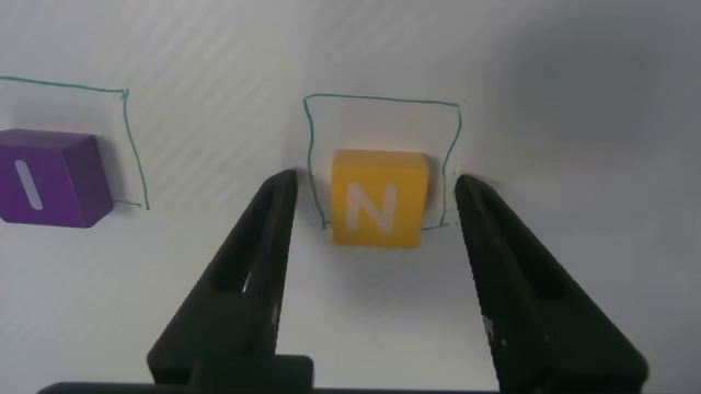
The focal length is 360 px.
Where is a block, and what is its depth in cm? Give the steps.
Pixel: (55, 189)
Endpoints: (56, 132), (56, 224)
Size in the image = 224 - 132 = 92 px
Actual size: about 3.1 cm
Depth = focal length * actual size / size in the image = 360 * 3.1 / 92 = 12.1 cm
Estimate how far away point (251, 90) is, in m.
0.11
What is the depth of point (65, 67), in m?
0.11
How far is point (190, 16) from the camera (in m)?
0.10
